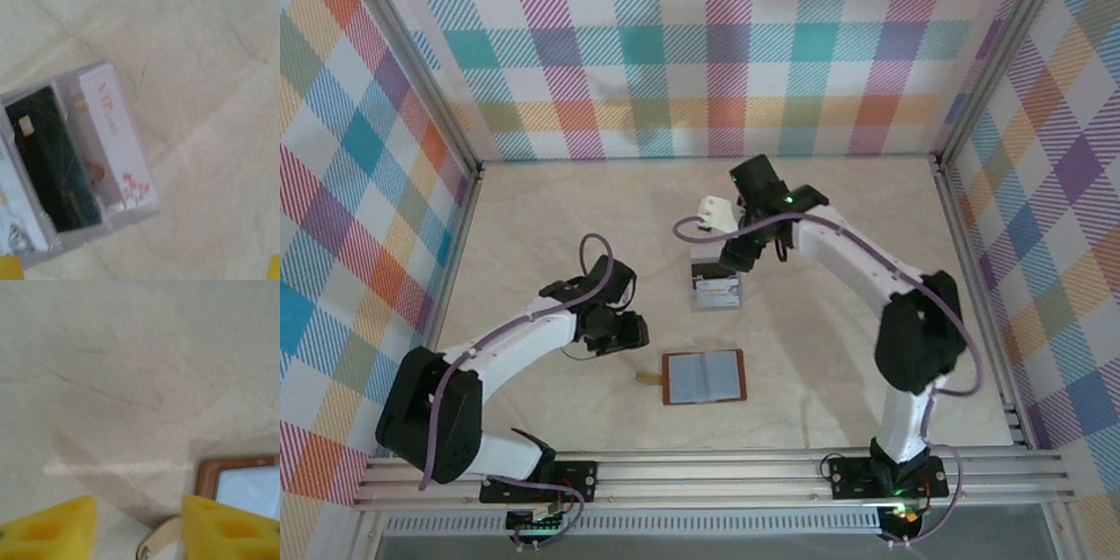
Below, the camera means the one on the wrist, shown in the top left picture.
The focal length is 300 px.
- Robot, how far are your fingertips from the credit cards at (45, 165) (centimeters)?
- The fingertips are 11.5 centimeters from the credit cards at (45, 165).
